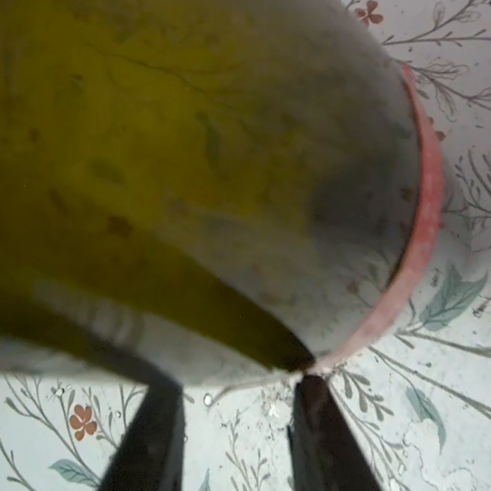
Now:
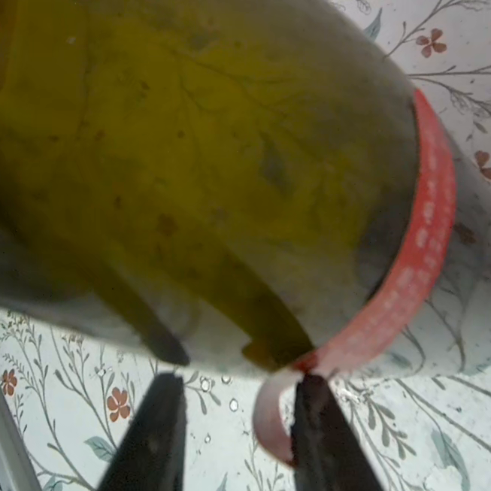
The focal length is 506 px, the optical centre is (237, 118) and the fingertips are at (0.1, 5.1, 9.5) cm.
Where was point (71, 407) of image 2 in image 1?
[29, 434]
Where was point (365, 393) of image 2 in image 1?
[339, 365]
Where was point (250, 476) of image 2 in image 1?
[233, 467]
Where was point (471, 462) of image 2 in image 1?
[445, 412]
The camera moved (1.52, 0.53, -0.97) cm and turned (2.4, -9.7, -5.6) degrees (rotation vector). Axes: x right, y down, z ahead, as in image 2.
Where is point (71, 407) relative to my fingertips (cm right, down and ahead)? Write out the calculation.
Same point in image 1: (29, 434)
Lens distortion: small, but non-square pixels can throw off triangulation
Estimated depth ≈ 29.1 cm
Right of the camera ≈ -9.6 cm
Down from the camera ≈ 15.5 cm
From the fingertips = (right, down, depth) − fingertips = (-9.6, 15.5, 29.1) − (0.1, 5.1, 9.5) = (-9.7, 10.4, 19.6) cm
Is that point where the fingertips would close? no
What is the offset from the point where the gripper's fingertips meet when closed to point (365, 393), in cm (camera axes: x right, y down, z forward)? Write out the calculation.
Same point in image 1: (339, 365)
Lens distortion: small
Without the rotation = (339, 365) rotated by (-2.4, 9.7, 5.6) degrees = (407, 418)
Shift in x = 407 − 365 = 42 px
Pixels from centre = 407 − 237 = 170 px
Depth = (focal length × move right − pixels from centre × move ahead) ÷ shift = (506 × 1.52 − 170 × (-0.97)) ÷ 42 = (769.12 − (-164.9)) ÷ 42 = 934.02 ÷ 42 = 22.2 cm
Right of the camera ≈ 5.6 cm
Down from the camera ≈ 11.3 cm
From the fingertips = (right, down, depth) − fingertips = (5.6, 11.3, 22.2) − (0.1, 5.1, 9.5) = (5.5, 6.2, 12.7) cm
Is that point where the fingertips would close? no
